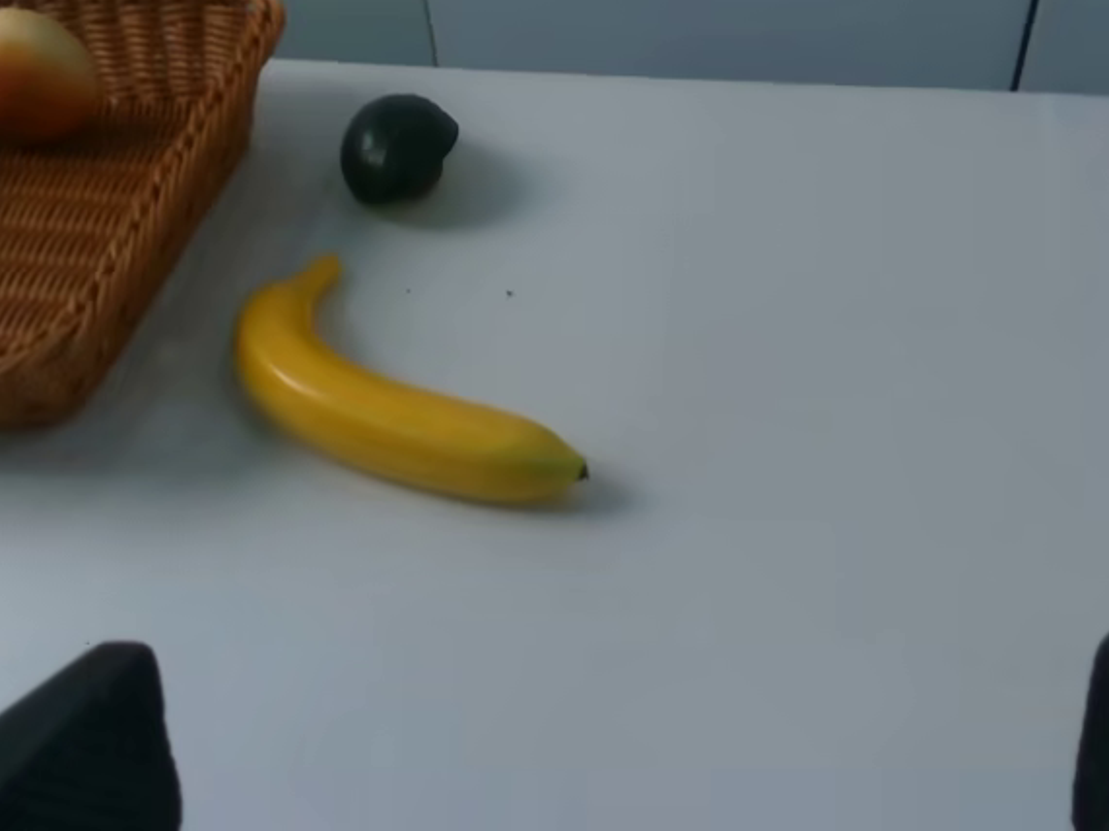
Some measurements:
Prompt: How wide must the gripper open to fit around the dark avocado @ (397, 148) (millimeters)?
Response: 48 mm or so.

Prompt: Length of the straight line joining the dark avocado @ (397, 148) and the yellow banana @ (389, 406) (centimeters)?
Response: About 17.2 cm.

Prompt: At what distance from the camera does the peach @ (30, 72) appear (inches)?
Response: About 23.4 in.

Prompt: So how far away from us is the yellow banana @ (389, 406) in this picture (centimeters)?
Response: Estimated at 45.4 cm.

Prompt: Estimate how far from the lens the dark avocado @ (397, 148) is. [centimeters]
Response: About 57.5 cm from the camera.

